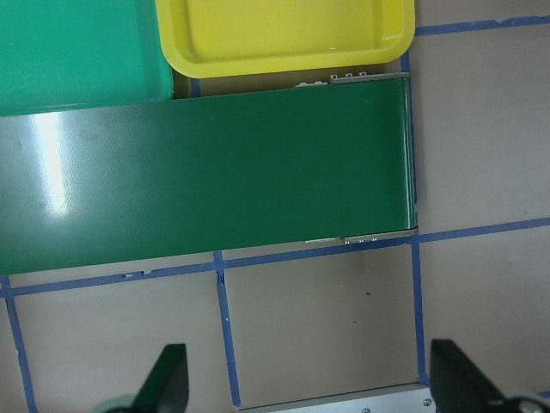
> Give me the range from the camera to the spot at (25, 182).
Maybe 37.5 centimeters.
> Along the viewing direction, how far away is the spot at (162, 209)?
Close to 38.7 centimeters.
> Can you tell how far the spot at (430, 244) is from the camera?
Maybe 48.5 centimeters.
